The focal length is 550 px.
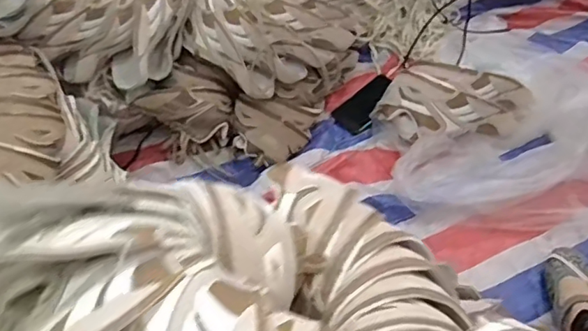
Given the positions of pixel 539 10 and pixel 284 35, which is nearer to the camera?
pixel 284 35

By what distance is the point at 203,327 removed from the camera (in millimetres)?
340

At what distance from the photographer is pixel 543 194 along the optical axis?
95.0 centimetres

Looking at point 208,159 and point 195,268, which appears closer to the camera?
point 195,268

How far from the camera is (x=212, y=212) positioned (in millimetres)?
484

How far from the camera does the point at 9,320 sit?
15.14 inches

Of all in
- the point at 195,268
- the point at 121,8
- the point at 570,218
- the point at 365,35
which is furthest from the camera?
the point at 365,35

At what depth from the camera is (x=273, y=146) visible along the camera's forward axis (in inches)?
39.65

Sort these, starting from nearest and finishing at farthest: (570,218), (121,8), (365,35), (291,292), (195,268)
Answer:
(195,268) < (291,292) < (121,8) < (570,218) < (365,35)

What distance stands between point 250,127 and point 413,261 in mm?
514

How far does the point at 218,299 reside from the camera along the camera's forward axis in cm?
35.8

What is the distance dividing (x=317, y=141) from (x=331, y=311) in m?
0.569

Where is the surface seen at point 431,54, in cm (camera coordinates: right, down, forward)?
(29.7, -24.0, 117.4)

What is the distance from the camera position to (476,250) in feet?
3.179

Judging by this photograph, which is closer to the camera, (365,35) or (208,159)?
(208,159)

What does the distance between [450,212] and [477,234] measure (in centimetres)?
7.3

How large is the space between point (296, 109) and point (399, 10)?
419 mm

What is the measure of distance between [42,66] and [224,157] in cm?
36.1

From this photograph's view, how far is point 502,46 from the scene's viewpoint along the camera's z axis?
1.151 meters

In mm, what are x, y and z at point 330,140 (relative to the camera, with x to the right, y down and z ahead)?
(73, -50, 1076)

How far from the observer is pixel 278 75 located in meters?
0.939

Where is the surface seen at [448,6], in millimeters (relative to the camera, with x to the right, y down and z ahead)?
(353, -363, 1244)

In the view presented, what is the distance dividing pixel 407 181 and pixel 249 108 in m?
0.311
